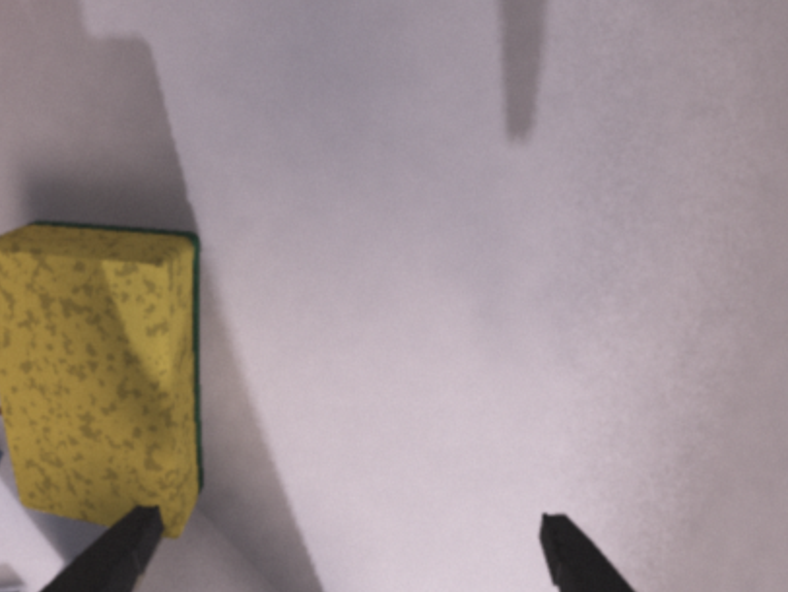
Prompt: How far ahead of your fingertips is the sponge at (98, 367), counting only the way the gripper faces (cm)?
Response: 1.9 centimetres

Prompt: Is the sponge at (98, 367) located at the right of the gripper, in this picture?
Response: no

Prompt: What's the vertical misalignment between the gripper heading and the sponge at (98, 367), seen in the wrist cam (cm)?
Response: 3.2 centimetres up

